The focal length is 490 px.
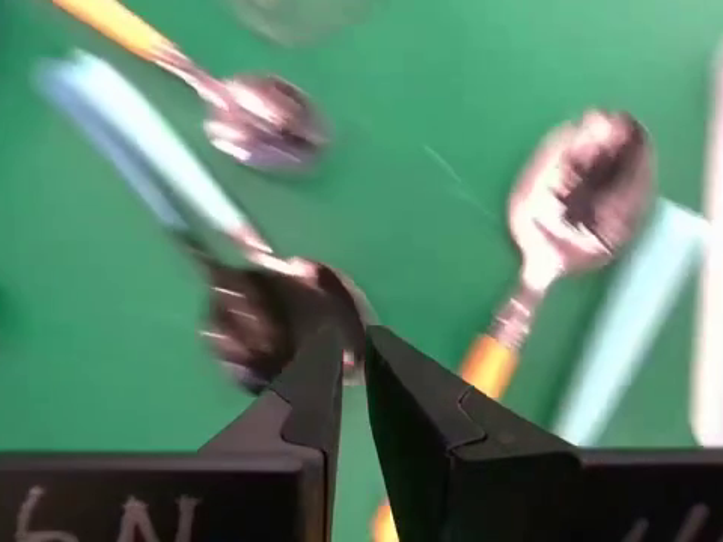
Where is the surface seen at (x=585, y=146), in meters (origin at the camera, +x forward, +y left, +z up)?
(0.187, -0.081, 0.046)

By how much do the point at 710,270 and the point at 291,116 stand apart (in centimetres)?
17.4

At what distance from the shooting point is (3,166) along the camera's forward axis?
9.17 inches

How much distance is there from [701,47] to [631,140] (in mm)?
61

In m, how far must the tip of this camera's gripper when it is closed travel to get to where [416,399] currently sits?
0.037

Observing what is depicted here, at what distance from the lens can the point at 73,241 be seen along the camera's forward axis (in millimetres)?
227

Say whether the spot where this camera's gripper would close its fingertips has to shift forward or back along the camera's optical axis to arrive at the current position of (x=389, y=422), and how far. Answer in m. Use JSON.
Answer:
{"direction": "back", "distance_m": 0.023}

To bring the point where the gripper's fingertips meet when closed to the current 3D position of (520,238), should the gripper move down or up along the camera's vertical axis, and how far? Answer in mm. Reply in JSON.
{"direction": "up", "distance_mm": 31}

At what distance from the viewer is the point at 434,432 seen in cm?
6.7

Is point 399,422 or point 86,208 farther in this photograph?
point 86,208

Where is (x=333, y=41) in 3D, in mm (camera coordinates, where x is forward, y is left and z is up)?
(221, 13, 104)

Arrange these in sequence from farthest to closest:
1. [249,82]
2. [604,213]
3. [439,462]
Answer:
[249,82]
[604,213]
[439,462]

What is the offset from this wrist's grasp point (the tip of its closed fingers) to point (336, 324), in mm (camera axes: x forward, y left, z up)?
(85, 11, -3)

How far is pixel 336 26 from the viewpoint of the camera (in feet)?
0.723

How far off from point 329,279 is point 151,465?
0.557ft

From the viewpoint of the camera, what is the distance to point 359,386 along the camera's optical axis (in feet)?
0.693

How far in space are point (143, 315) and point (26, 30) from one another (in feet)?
0.532

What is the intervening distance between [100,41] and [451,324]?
0.216 meters

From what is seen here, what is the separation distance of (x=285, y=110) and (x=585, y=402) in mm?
165

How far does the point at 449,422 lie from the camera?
67 mm

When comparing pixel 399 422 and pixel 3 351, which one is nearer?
pixel 399 422

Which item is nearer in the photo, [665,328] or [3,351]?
[665,328]

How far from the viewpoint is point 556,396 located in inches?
7.98

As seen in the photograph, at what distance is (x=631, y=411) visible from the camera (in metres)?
0.201

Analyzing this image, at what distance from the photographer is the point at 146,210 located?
0.224 meters

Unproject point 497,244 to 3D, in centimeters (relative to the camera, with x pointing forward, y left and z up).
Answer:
(20.9, -5.6, 1.1)

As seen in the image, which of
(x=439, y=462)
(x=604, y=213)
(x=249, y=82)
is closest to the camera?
(x=439, y=462)
